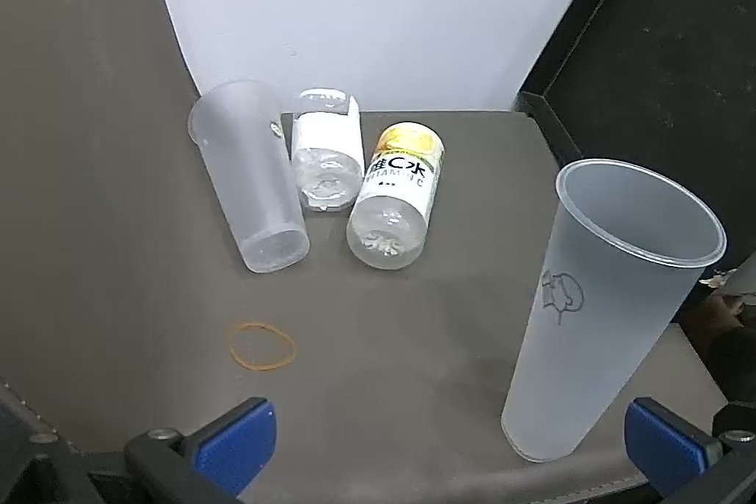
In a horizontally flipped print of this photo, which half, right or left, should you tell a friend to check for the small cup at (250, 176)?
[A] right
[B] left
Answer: A
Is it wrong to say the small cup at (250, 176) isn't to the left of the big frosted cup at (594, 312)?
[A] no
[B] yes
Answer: B
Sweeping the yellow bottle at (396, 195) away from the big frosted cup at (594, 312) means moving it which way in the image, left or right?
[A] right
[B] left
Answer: B
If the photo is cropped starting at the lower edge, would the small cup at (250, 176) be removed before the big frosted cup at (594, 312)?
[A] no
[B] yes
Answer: A
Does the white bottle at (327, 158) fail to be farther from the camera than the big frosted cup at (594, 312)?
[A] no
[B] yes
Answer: A
